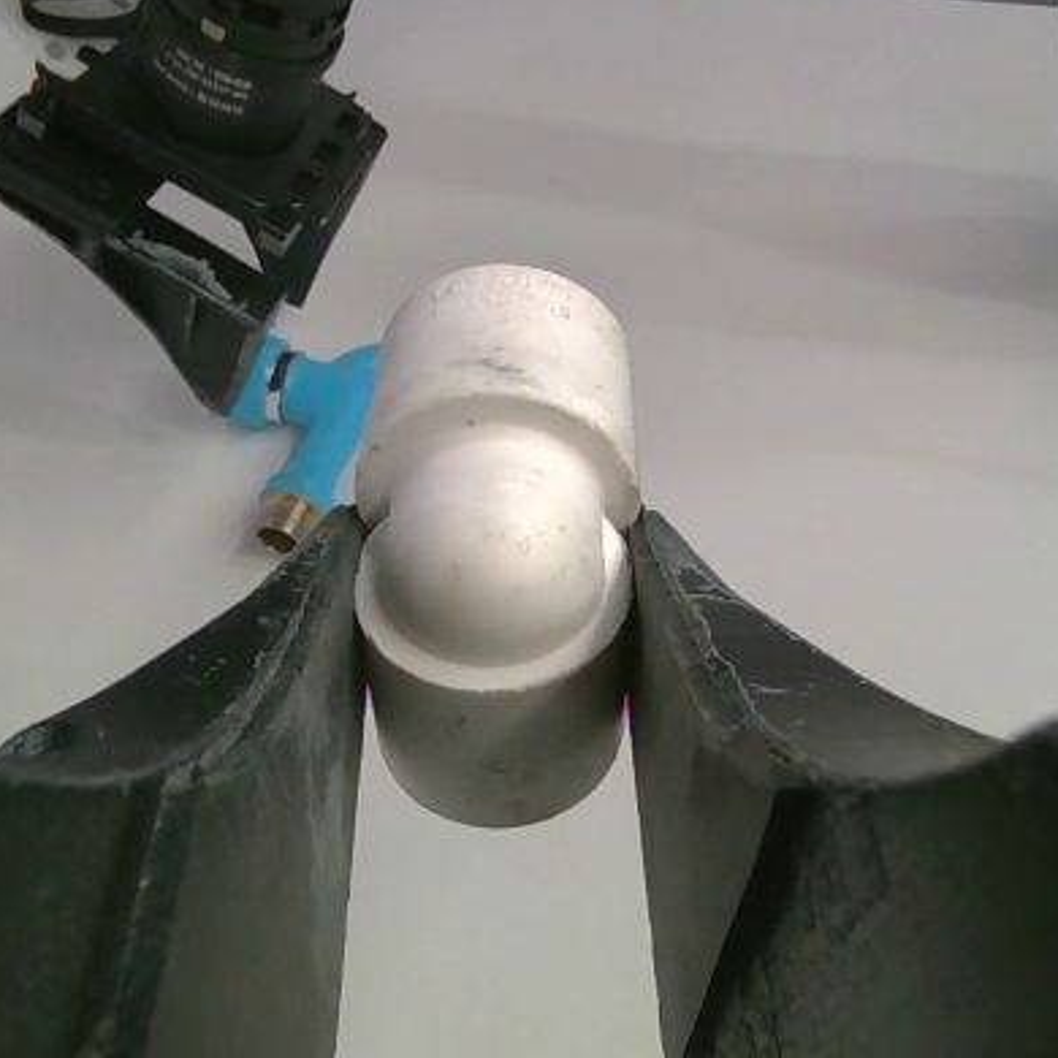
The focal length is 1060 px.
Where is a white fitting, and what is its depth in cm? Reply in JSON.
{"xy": [495, 481], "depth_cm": 11.8}
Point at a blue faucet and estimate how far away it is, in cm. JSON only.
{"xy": [297, 392], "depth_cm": 41.3}
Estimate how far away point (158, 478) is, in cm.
41.8
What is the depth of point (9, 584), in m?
0.388
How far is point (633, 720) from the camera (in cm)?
12.4
